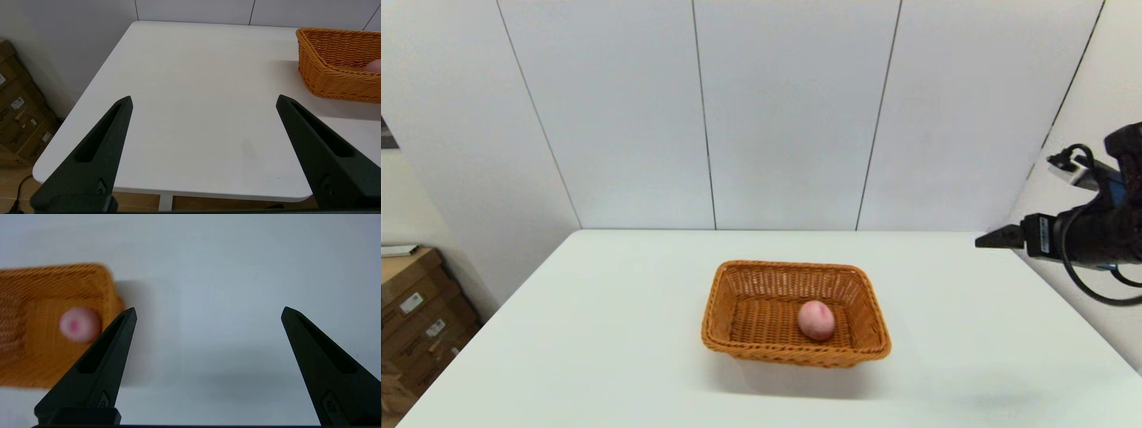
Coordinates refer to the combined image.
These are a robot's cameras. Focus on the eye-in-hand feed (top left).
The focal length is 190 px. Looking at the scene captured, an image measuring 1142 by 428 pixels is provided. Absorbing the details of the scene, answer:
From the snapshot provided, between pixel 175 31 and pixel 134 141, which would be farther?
pixel 175 31

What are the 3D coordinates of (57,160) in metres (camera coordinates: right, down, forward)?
(-0.206, 0.077, 0.288)

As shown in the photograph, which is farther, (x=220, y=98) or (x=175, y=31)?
(x=175, y=31)

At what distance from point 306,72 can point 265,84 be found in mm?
92

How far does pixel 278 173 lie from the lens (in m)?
0.288

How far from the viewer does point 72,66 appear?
0.819 m

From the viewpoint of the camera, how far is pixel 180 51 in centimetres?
52.7

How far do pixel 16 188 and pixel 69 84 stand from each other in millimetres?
640

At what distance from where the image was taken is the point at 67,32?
0.709 m

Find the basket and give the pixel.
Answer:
[339, 65]

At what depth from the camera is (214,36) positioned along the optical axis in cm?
60.1

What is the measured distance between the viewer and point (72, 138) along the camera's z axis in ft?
1.035

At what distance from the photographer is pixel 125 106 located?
4.07 inches

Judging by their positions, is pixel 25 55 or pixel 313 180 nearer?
pixel 313 180

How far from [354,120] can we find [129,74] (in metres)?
0.480

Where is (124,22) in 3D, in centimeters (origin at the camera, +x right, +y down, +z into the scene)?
(-24.4, -30.8, 67.9)

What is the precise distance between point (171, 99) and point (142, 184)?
0.176 metres

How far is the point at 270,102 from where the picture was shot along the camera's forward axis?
1.300 feet
